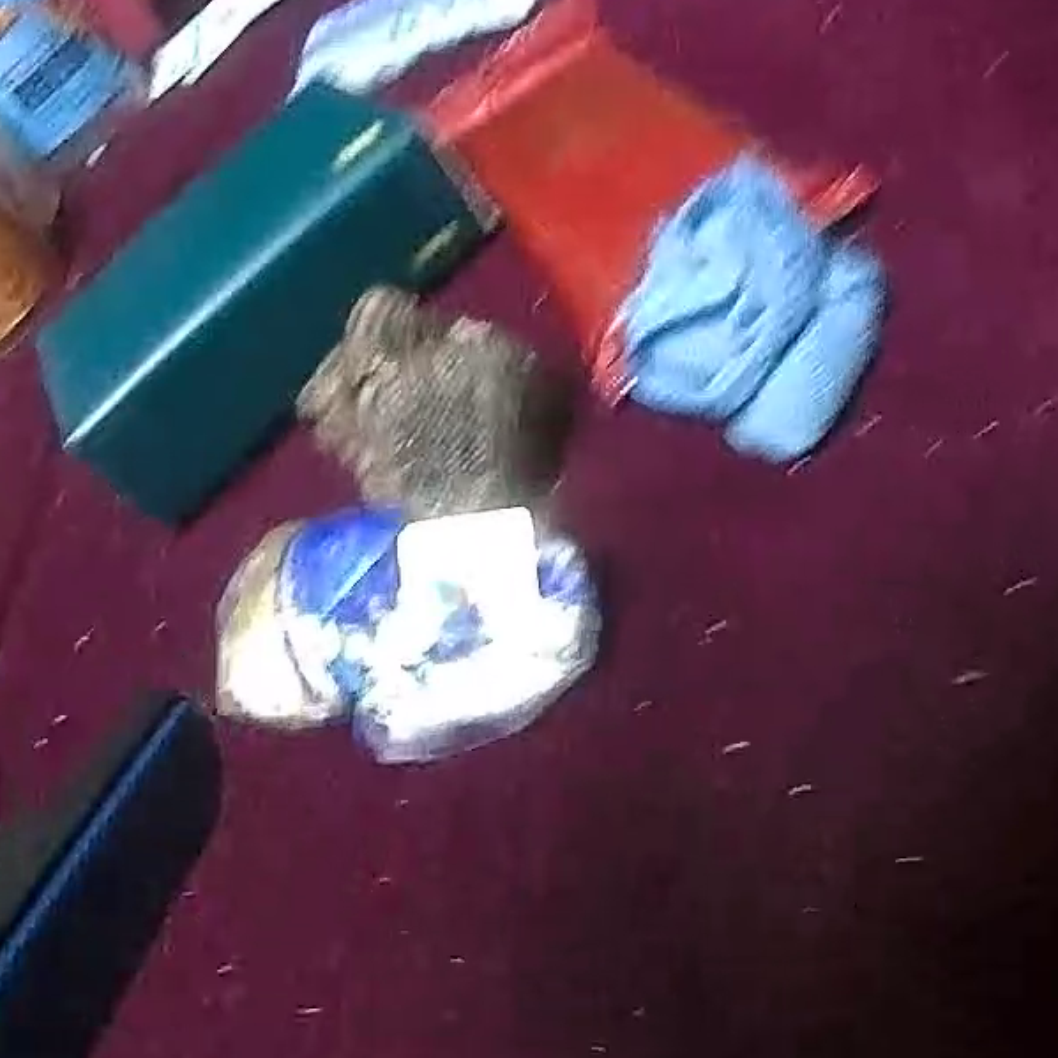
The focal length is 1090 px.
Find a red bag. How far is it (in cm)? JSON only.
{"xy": [580, 142], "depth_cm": 32.4}
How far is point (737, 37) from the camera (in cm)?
37.3
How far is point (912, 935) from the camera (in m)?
0.165
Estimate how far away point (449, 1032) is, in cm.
18.2
